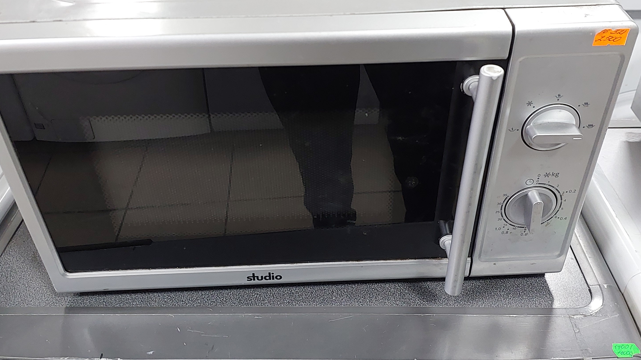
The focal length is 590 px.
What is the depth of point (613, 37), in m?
0.39
